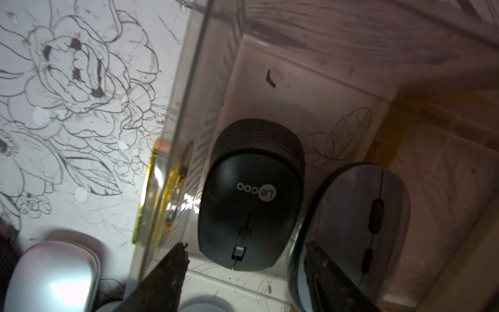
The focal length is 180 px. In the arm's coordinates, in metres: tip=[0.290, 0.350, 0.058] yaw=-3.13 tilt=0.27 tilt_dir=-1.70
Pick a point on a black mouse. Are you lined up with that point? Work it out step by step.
Black mouse: at (252, 197)
Where the gripper would land: (245, 241)
Gap right in the image ≈ 0.003 m
Gap up in the image ≈ 0.027 m
Image right, in the arm's axes = (cos(yaw), sin(yaw)) = (cos(-3.13), sin(-3.13)) = (-1.000, -0.012)
Image up, in the arm's axes = (-sin(yaw), cos(yaw)) = (0.012, -1.000)
Move = gap right × image right + gap up × image up = 0.003 × (-1.000, -0.012) + 0.027 × (0.012, -1.000) = (-0.003, -0.027) m
New position = tip + move = (0.290, 0.350) + (-0.003, -0.027) = (0.287, 0.323) m
Length of the move = √((-0.003)² + (-0.027)²) = 0.027 m
Lined up (within 0.02 m)? 0.027 ≥ 0.02, so no
